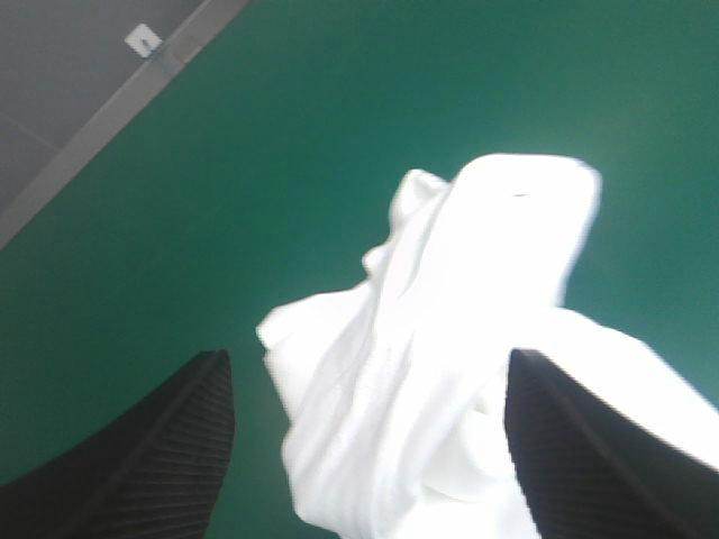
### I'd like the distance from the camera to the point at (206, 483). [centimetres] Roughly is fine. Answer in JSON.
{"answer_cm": 10}

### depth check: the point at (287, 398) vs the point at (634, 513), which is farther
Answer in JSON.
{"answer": "point at (287, 398)"}

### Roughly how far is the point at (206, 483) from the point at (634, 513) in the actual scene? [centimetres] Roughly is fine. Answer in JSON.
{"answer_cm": 7}

